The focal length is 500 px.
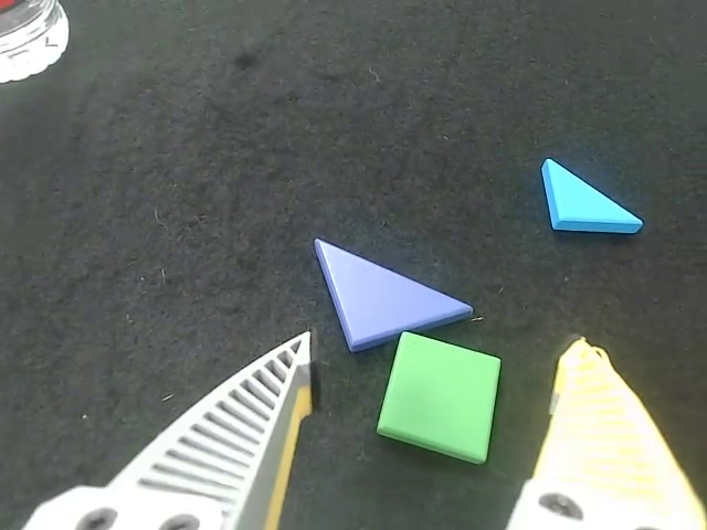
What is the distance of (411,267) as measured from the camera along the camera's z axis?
0.653 ft

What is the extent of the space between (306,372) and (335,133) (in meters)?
0.14

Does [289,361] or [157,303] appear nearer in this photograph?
[289,361]

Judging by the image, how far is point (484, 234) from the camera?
0.680 ft

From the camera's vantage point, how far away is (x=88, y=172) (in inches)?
8.69

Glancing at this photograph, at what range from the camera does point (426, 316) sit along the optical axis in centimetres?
17.9

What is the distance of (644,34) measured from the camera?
0.903ft

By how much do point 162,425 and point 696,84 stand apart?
11.59 inches

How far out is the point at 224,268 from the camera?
19.7 cm

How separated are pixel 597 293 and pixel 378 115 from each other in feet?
0.41

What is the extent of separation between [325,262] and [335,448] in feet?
0.22

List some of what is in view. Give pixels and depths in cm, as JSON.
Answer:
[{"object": "green square", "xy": [440, 398], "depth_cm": 16.3}, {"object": "blue triangle", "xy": [579, 201], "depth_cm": 20.6}, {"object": "purple triangle", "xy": [381, 297], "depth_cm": 18.3}, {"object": "black cloth", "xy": [167, 131], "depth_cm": 23.4}]

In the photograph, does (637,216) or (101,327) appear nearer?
(101,327)

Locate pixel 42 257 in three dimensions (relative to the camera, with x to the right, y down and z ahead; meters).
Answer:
(-0.118, -0.001, 0.199)

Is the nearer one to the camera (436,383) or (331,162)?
(436,383)

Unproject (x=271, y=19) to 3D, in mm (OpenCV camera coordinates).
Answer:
(-39, -132, 277)

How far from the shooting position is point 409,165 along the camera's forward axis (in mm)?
226

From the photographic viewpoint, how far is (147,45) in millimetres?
264
